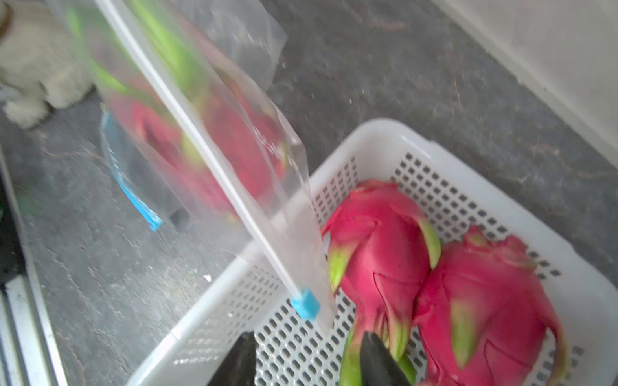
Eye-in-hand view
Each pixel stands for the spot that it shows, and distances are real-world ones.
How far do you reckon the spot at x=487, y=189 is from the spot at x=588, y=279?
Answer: 9.5 centimetres.
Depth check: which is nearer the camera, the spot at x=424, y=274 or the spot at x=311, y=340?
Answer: The spot at x=424, y=274.
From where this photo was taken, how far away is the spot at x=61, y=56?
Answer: 38.6 centimetres.
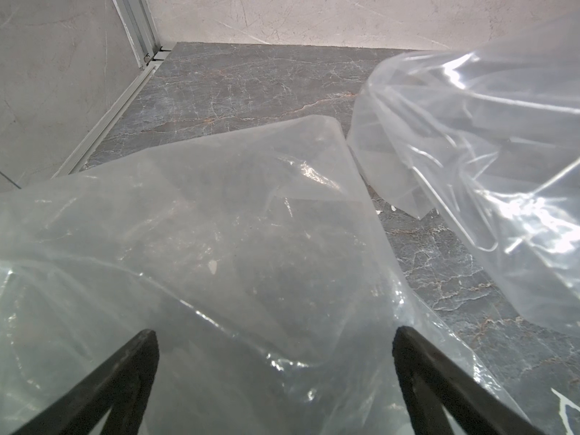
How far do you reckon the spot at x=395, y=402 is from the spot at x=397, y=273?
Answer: 6.8 centimetres.
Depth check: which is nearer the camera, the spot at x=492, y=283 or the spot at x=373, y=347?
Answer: The spot at x=373, y=347.
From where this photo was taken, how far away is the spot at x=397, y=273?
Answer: 17.0 centimetres.
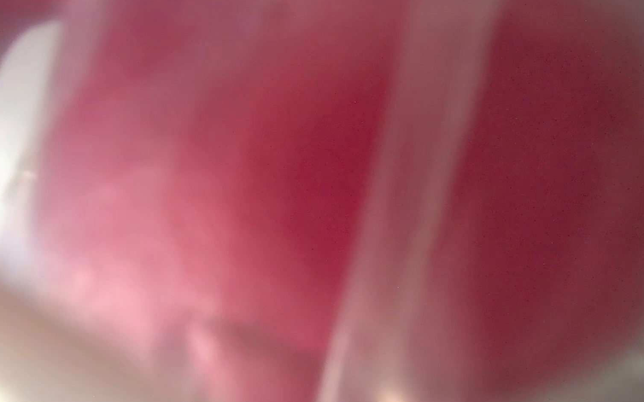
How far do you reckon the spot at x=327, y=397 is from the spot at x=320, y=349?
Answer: 1.6 centimetres.
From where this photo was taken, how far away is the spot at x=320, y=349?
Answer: 10.3 centimetres.
